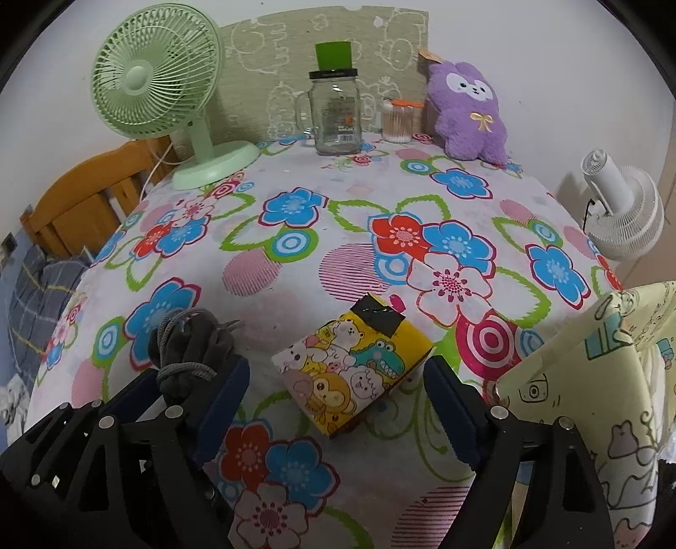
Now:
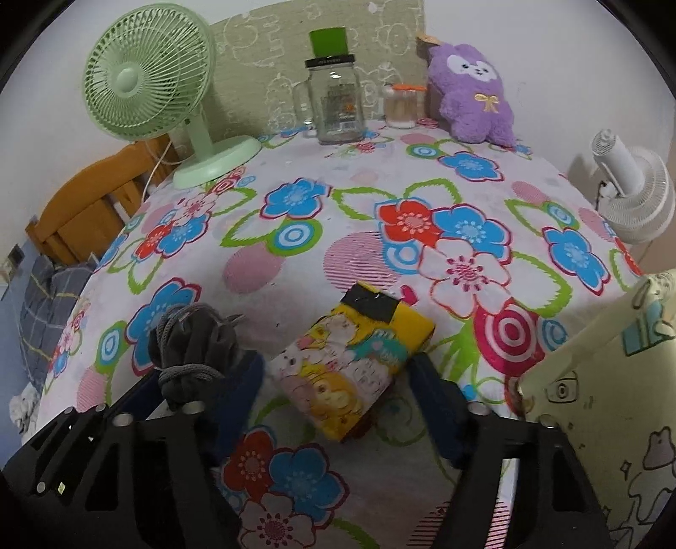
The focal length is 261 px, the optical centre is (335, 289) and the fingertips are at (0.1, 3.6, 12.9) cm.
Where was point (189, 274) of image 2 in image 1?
[189, 274]
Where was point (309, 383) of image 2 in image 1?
[310, 379]
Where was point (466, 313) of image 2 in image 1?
[449, 322]
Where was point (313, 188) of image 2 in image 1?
[310, 198]
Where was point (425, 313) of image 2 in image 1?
[412, 321]
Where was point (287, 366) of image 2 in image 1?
[292, 361]
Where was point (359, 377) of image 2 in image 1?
[355, 382]
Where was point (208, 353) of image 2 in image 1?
[206, 353]
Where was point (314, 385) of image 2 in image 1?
[314, 382]
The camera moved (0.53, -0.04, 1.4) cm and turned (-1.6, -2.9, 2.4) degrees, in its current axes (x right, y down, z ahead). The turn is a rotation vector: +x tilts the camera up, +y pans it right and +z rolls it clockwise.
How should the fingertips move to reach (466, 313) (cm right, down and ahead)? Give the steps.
In image 1: (449, 322)
Lens distortion: small
Corrected for the turn = (449, 322) rotated by (1.6, 2.9, -2.4) degrees = (466, 310)
Shift in y = 310 - 313 = -3 px, too small to triangulate
Depth by eye ≈ 14.8 cm
Right of the camera ≈ 8.2 cm
Down from the camera ≈ 1.5 cm
Offset = (right, down, depth) - fingertips = (8.2, 1.5, 14.8) - (0.1, 3.6, 12.9) = (8.1, -2.1, 1.9) cm
Between the fingers? no
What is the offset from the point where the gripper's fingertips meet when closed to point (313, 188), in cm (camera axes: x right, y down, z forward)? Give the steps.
In image 1: (310, 198)
Lens distortion: small
Corrected for the turn = (310, 198) rotated by (1.6, 2.9, -2.4) degrees = (319, 191)
Shift in x = 319 - 313 = 6 px, too small to triangulate
Depth by eye ≈ 26.6 cm
Right of the camera ≈ -2.4 cm
Down from the camera ≈ -10.9 cm
Offset = (right, down, depth) - fingertips = (-2.4, -10.9, 26.6) - (0.1, 3.6, 12.9) = (-2.5, -14.5, 13.7) cm
Between the fingers? no
